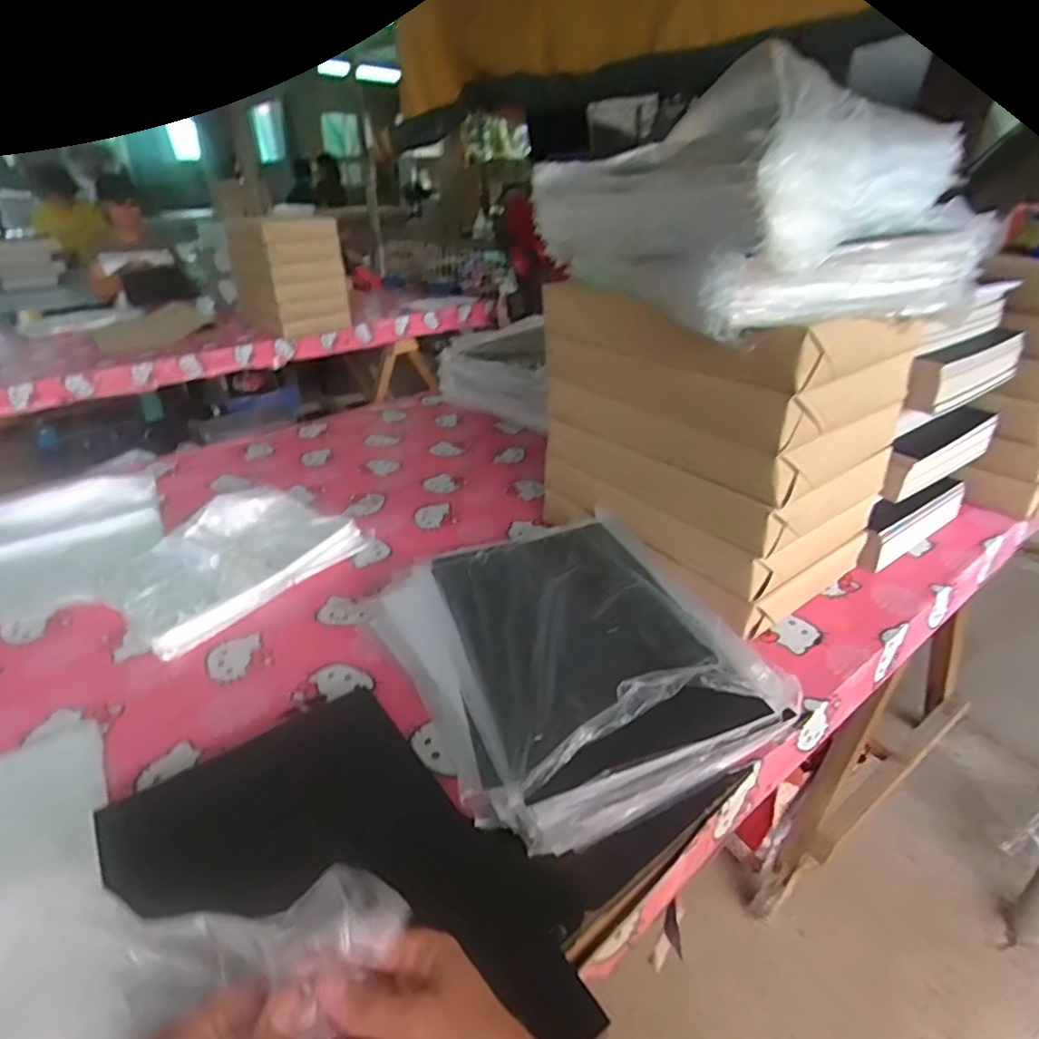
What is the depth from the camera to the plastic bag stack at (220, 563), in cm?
89.8
